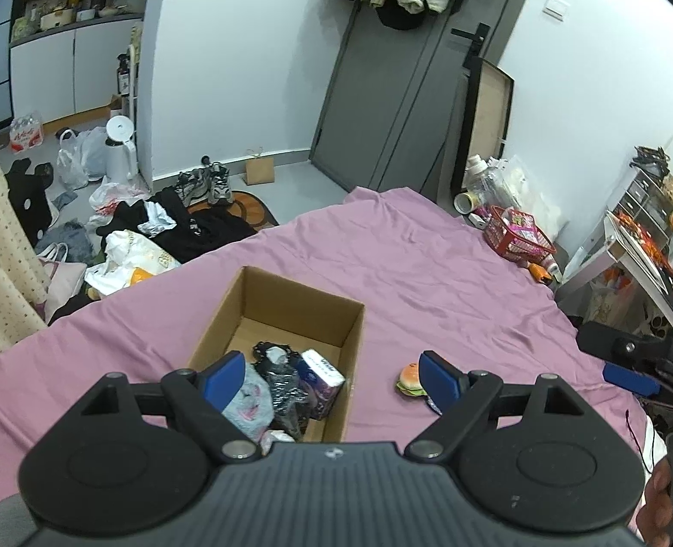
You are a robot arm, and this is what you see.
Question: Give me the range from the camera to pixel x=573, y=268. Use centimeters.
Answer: 83.3 centimeters.

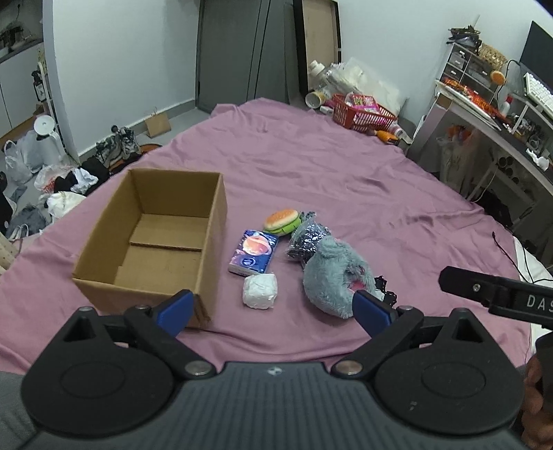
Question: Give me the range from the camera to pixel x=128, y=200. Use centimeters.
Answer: 33.2 centimeters.

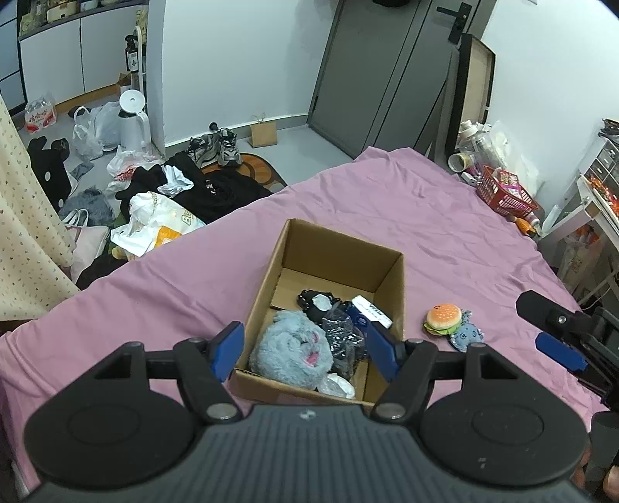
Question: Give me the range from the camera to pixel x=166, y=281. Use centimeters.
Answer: 32.9 centimeters.

